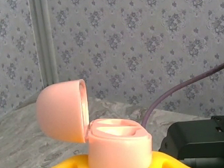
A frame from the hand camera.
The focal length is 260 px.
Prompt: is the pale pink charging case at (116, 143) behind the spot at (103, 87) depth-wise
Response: No

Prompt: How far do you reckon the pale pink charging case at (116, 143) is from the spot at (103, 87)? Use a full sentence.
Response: Between the pale pink charging case at (116, 143) and the spot at (103, 87), the distance is 78.5 centimetres.

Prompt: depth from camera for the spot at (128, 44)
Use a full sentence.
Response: The depth of the spot at (128, 44) is 75.7 centimetres.

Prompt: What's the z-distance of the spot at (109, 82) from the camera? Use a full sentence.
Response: The camera is separated from the spot at (109, 82) by 84.0 centimetres.

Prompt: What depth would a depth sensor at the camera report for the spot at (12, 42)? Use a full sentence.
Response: The spot at (12, 42) lies at roughly 75.6 centimetres from the camera.

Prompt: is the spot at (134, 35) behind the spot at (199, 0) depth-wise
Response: Yes

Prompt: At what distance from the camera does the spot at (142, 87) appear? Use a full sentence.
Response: From the look of it, the spot at (142, 87) is 79.6 centimetres from the camera.

